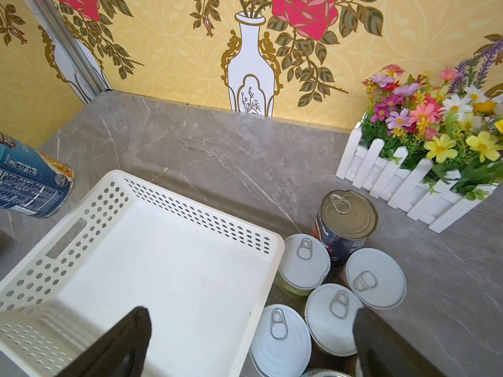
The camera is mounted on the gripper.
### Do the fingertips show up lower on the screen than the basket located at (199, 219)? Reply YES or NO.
YES.

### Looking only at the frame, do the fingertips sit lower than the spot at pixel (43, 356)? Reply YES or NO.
NO.

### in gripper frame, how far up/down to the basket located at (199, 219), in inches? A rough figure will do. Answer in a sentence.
In the gripper's frame, the vertical correction needed to align with the basket located at (199, 219) is 5 in down.

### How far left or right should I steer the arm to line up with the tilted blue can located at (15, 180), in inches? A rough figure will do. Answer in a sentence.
Relative to the jaws, the side-to-side position of the tilted blue can located at (15, 180) is 11 in to the left.

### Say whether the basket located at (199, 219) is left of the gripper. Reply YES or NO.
YES

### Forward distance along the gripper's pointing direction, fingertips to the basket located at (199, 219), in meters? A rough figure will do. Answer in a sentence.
Counting only the direction the gripper points, the basket located at (199, 219) is ahead of the jaw tips by 0.26 m.

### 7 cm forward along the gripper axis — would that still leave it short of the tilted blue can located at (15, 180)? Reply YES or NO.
YES

